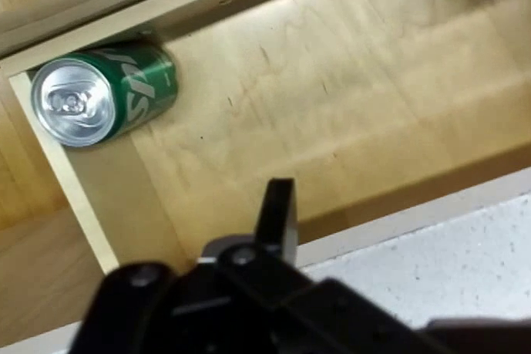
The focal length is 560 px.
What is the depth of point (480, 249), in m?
0.290
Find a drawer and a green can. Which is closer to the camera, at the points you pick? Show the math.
Drawer: at (388, 83), depth ~ 42.8 cm
Green can: at (105, 89), depth ~ 33.4 cm
Compare the depths: 33.4 < 42.8
Closer to the camera: green can
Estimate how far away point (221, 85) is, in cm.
43.7
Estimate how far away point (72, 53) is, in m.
0.345
